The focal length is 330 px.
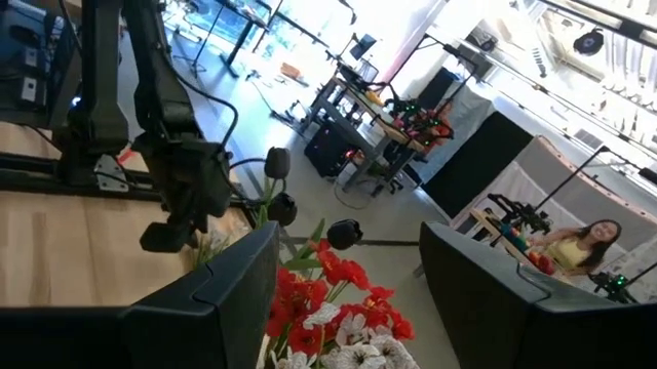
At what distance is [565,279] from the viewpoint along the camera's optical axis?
2.573 meters

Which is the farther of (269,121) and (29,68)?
(269,121)

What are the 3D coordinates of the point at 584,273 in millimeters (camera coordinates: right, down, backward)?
(2080, 744, -2662)

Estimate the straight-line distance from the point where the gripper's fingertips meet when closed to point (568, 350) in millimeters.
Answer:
64

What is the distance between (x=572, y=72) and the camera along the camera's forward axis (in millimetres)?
4377

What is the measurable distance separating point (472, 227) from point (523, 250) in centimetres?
44.4

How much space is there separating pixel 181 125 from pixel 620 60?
4.819 meters

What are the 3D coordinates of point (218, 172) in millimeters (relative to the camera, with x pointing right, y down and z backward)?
(-155, -12, -479)

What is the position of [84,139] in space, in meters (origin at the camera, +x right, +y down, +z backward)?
(-0.392, -0.067, -0.537)

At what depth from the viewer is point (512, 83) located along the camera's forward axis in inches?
185.78

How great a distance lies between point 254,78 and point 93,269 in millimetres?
4468

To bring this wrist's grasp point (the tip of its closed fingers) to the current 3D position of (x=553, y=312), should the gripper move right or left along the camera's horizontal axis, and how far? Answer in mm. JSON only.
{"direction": "right", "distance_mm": 28}

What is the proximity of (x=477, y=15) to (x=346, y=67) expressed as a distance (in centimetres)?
209.7

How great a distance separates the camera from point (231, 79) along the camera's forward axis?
13.810 feet

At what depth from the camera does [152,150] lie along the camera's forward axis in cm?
48.5

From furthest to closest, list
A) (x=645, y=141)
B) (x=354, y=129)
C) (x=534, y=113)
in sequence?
(x=534, y=113) → (x=645, y=141) → (x=354, y=129)

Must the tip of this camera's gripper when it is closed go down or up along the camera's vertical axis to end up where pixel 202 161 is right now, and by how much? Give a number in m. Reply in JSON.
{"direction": "up", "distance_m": 0.045}

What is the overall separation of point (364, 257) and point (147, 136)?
99.24 inches

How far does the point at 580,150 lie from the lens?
4205 mm

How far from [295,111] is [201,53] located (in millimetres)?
1392

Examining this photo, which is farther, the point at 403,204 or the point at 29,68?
the point at 403,204

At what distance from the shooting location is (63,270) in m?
0.485

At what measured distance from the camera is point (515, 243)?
261.4 centimetres

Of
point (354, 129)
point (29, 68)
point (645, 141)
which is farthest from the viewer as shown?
point (645, 141)

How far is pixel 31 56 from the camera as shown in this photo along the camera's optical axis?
5.632 feet

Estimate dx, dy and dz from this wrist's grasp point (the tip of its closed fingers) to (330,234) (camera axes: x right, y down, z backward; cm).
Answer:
(-0.6, 4.7, -30.4)

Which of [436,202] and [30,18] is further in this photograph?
[436,202]
